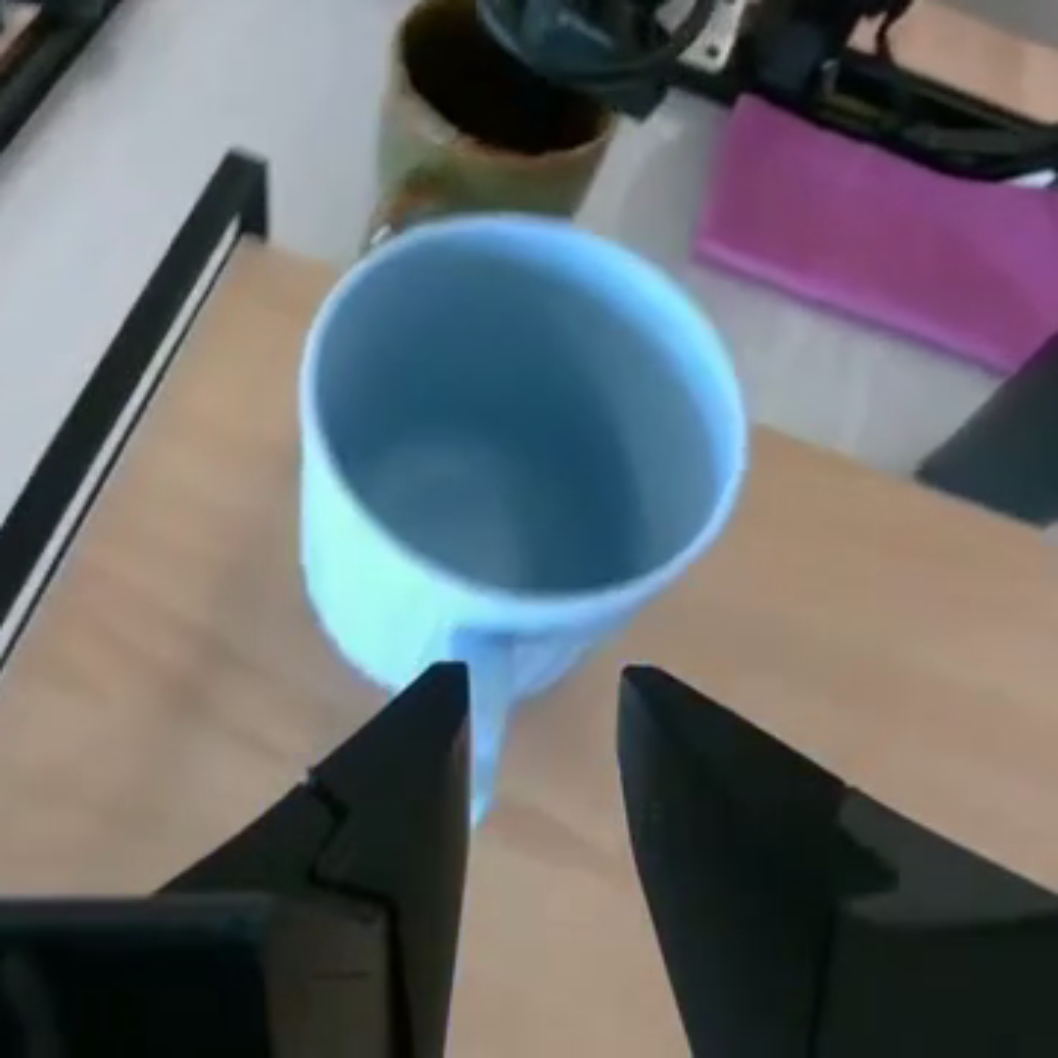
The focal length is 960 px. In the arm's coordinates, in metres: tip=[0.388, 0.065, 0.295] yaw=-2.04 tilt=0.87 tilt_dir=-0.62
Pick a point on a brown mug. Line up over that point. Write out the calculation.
Brown mug: at (489, 107)
Going straight down, the gripper lands at: (404, 893)
Offset right in the picture: about 0.031 m
Offset up in the picture: about 0.334 m
Picture right, in the arm's axes = (cos(yaw), sin(yaw)) = (cos(-2.04), sin(-2.04)) = (-0.452, -0.892)
Picture up, in the arm's axes = (-sin(yaw), cos(yaw)) = (0.892, -0.452)
Move = offset right * picture right + offset up * picture up = 0.031 * (-0.452, -0.892) + 0.334 * (0.892, -0.452) = (0.284, -0.179) m
New position = tip + move = (0.388, 0.065) + (0.284, -0.179) = (0.672, -0.114) m
Length of the move = sqrt(0.284^2 + (-0.179)^2) = 0.336 m
Lined up before the move (within 0.02 m)? 0.336 >= 0.02, so no
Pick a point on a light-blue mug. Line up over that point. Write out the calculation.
Light-blue mug: at (521, 386)
Going straight down, the gripper lands at: (404, 893)
Offset right in the picture: about 0.018 m
Offset up in the picture: about 0.109 m
Picture right, in the arm's axes = (cos(yaw), sin(yaw)) = (cos(-2.04), sin(-2.04)) = (-0.452, -0.892)
Picture up, in the arm's axes = (-sin(yaw), cos(yaw)) = (0.892, -0.452)
Move = offset right * picture right + offset up * picture up = 0.018 * (-0.452, -0.892) + 0.109 * (0.892, -0.452) = (0.089, -0.065) m
New position = tip + move = (0.388, 0.065) + (0.089, -0.065) = (0.477, 0.000) m
Length of the move = sqrt(0.089^2 + (-0.065)^2) = 0.110 m
Lined up before the move (within 0.02 m)? 0.110 >= 0.02, so no
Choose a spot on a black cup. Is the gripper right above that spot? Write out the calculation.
Black cup: at (1044, 439)
Going straight down, the gripper lands at: (404, 893)
Offset right in the picture: about 0.274 m
Offset up in the picture: about 0.196 m
Picture right, in the arm's axes = (cos(yaw), sin(yaw)) = (cos(-2.04), sin(-2.04)) = (-0.452, -0.892)
Picture up, in the arm's axes = (-sin(yaw), cos(yaw)) = (0.892, -0.452)
Move = offset right * picture right + offset up * picture up = 0.274 * (-0.452, -0.892) + 0.196 * (0.892, -0.452) = (0.051, -0.333) m
New position = tip + move = (0.388, 0.065) + (0.051, -0.333) = (0.439, -0.268) m
Length of the move = sqrt(0.051^2 + (-0.333)^2) = 0.337 m
Lined up (within 0.02 m)? 0.337 >= 0.02, so no
